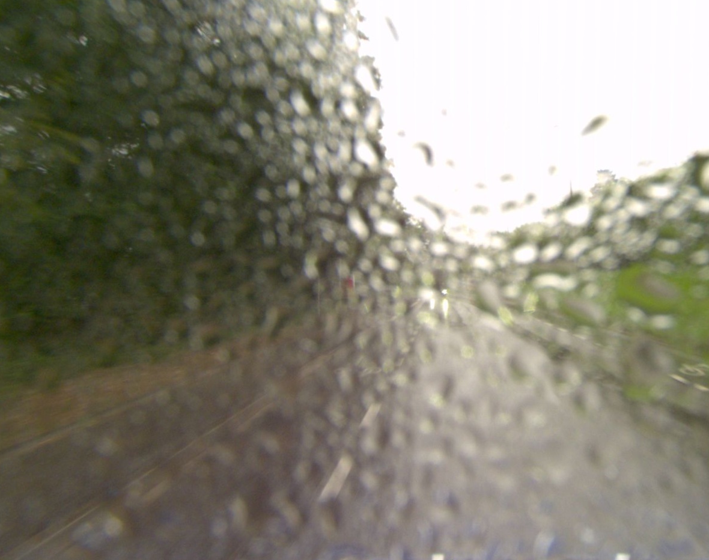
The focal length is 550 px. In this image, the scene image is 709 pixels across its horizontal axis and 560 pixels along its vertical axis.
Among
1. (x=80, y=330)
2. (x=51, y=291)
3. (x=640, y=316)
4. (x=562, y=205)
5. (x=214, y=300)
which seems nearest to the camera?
(x=51, y=291)

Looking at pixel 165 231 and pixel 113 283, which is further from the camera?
pixel 165 231

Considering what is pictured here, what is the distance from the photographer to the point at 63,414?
7.14 metres

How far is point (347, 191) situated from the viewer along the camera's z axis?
17.3 meters

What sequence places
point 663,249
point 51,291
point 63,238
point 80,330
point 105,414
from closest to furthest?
point 105,414
point 63,238
point 51,291
point 80,330
point 663,249

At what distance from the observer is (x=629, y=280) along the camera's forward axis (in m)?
18.1

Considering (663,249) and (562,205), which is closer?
(663,249)

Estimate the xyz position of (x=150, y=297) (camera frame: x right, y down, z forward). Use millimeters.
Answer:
(-3478, 304, 10360)

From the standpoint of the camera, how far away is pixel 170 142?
27.1ft

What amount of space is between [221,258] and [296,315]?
19.8ft

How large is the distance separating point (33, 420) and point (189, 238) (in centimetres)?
479

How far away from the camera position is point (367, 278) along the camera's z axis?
171 ft

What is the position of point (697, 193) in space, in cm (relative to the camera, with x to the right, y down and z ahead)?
(1009, -254, 1464)

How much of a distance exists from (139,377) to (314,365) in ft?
9.55

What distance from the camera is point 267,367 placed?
1047 cm

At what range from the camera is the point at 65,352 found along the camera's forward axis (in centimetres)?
875

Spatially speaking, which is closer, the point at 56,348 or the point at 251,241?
the point at 56,348

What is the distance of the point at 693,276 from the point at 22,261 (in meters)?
15.3

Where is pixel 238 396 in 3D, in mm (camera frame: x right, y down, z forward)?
(-1536, 1625, 8002)

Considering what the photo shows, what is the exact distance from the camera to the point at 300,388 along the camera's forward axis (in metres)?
8.71

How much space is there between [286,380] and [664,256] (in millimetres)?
15512

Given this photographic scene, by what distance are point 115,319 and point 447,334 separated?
9.00 metres

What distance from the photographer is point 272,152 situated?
9990mm
